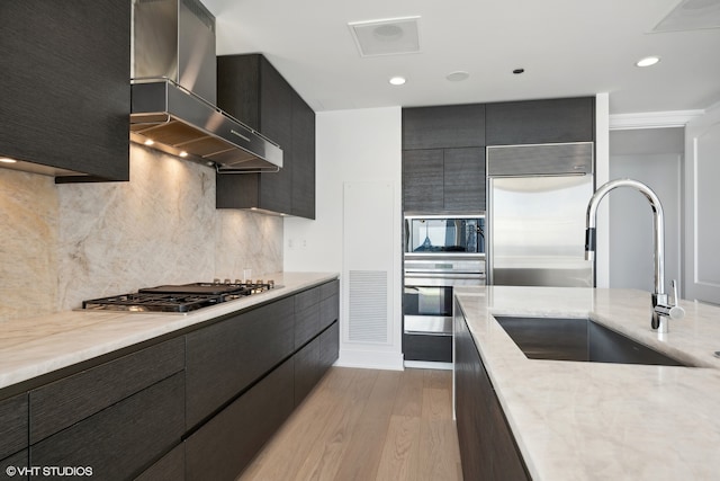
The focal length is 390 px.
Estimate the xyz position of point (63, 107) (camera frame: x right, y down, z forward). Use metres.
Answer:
(-0.92, -0.41, 1.22)

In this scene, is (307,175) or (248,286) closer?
(248,286)

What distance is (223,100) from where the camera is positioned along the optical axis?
105 inches

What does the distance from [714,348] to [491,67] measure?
2.44 metres

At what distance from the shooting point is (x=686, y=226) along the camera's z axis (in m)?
3.40

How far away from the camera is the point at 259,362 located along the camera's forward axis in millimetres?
2057

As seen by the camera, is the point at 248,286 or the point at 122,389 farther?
the point at 248,286

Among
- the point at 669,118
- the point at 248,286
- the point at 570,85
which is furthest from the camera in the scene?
the point at 669,118

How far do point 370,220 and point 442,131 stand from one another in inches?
42.4

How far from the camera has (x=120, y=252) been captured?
6.33ft

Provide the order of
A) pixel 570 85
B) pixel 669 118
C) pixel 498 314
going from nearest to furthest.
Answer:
1. pixel 498 314
2. pixel 570 85
3. pixel 669 118

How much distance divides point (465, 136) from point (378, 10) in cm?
177

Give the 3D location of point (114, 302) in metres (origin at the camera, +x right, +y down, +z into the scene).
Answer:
(-1.05, 0.27, 1.69)

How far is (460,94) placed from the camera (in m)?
3.44

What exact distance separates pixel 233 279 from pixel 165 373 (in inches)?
62.6

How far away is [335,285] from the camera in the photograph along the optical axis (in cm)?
367

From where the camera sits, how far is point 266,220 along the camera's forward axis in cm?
354

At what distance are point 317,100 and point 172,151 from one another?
68.5 inches

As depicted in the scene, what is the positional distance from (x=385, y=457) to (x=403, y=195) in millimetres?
2302

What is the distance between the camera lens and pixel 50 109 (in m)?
1.18

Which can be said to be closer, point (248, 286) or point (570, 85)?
point (248, 286)

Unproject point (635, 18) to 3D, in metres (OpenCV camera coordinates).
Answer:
(1.57, -1.26, 2.25)

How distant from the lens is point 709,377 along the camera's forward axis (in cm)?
81
